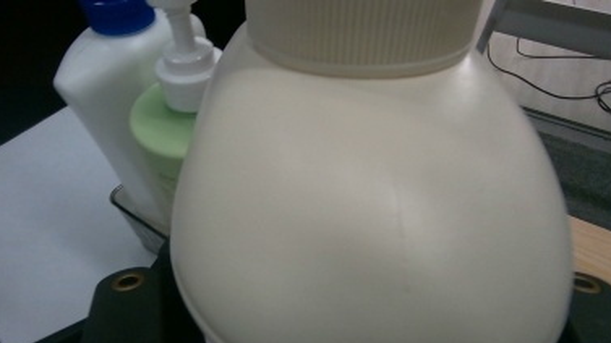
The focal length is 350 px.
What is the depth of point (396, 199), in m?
0.059
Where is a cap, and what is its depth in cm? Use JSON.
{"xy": [117, 18], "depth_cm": 19.2}
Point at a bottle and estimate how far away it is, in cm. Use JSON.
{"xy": [373, 254], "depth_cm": 5.7}
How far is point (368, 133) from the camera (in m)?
0.064
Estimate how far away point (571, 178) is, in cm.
124.2
